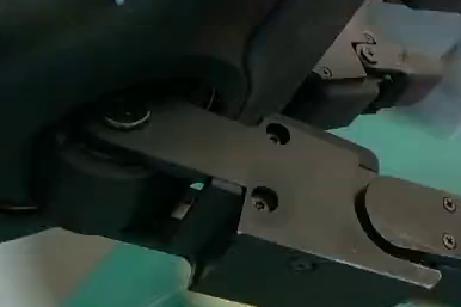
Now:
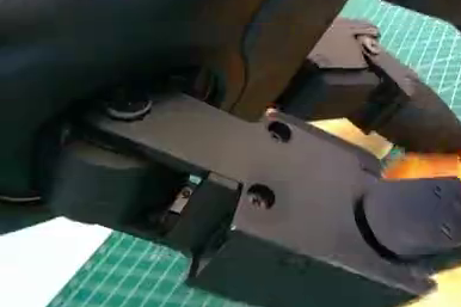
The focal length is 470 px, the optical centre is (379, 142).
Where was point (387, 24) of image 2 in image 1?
hidden
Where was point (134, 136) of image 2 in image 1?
on the gripper
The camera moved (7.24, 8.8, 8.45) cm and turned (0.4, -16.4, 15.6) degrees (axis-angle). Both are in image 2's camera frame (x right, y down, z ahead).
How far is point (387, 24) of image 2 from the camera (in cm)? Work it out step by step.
Match in image 1: hidden, so can't triangulate
Depth ≈ 37.1 cm
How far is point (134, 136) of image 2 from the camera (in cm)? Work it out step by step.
Match in image 1: it moves with the camera, so can't triangulate
Depth ≈ 5.7 cm
